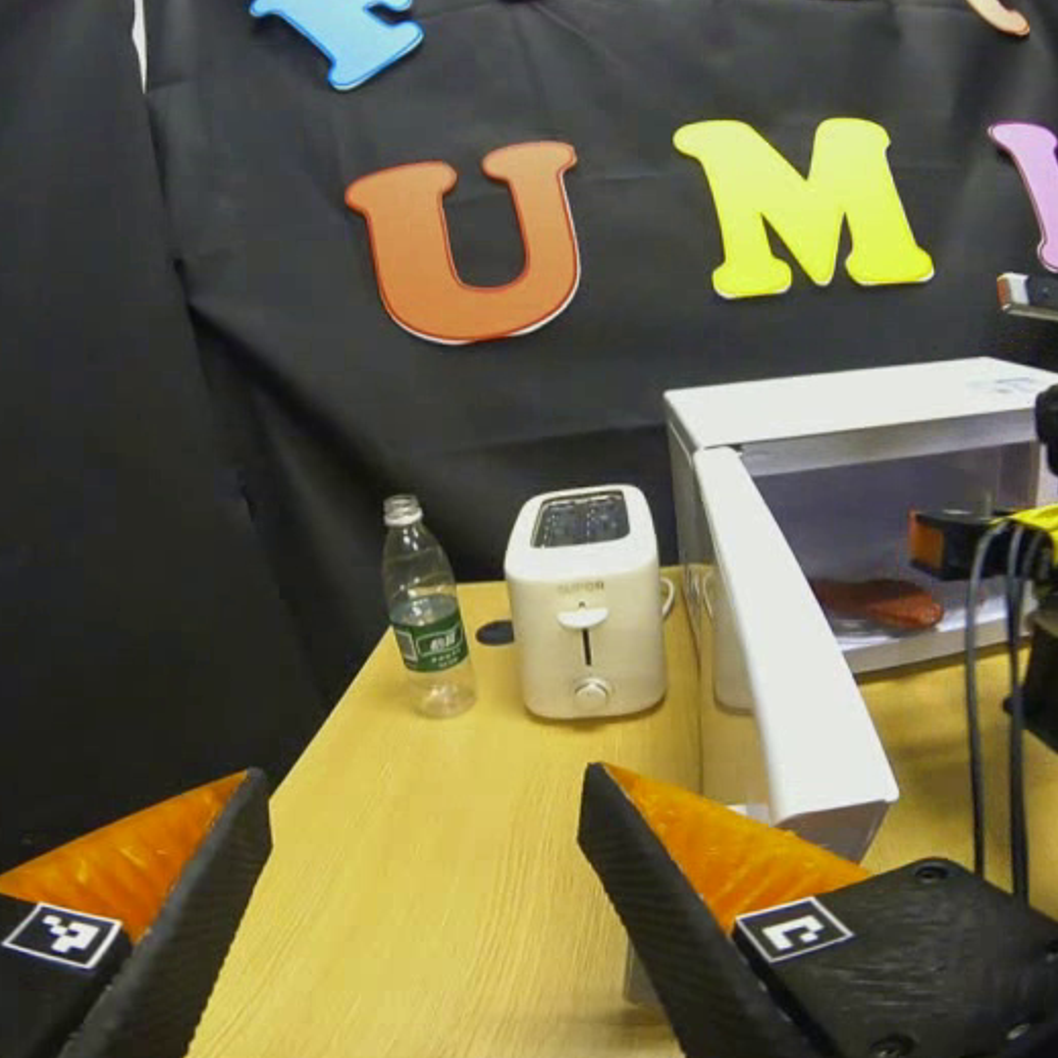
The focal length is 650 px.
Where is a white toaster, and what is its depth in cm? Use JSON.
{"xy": [586, 602], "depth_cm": 45.9}
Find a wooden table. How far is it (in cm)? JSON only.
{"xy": [445, 975], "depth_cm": 25.9}
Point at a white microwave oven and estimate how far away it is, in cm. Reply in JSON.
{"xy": [869, 408], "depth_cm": 41.3}
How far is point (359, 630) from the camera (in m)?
0.931
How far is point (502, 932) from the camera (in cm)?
28.6
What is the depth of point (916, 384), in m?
0.466
